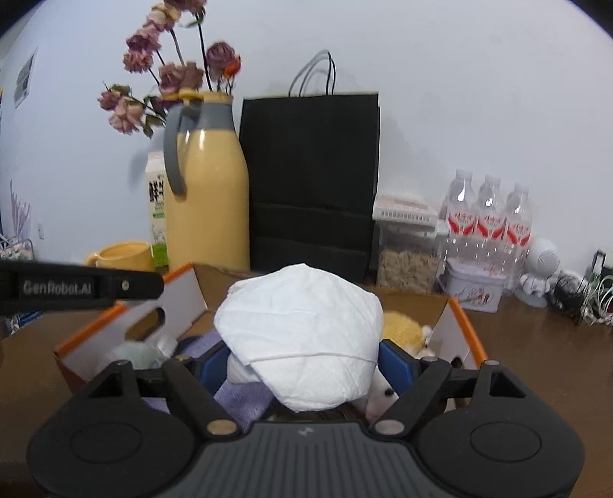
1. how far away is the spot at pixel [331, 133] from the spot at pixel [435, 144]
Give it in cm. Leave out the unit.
21.6
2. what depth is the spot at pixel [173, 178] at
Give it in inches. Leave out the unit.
12.9
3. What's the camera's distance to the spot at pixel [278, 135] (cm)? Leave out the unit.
44.9
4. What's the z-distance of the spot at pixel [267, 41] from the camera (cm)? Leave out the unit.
46.6
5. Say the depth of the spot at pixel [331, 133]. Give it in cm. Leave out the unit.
41.7
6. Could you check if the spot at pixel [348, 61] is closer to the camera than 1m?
yes
